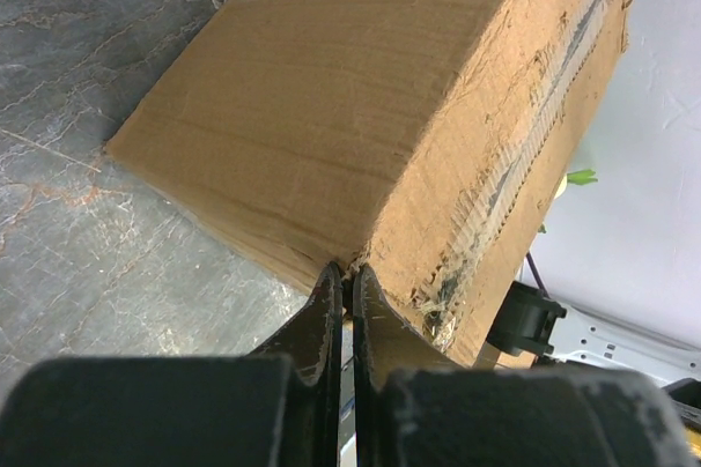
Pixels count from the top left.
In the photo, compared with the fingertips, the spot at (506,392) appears lower.
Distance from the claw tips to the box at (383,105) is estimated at 2 inches.
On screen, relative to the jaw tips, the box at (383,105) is higher.
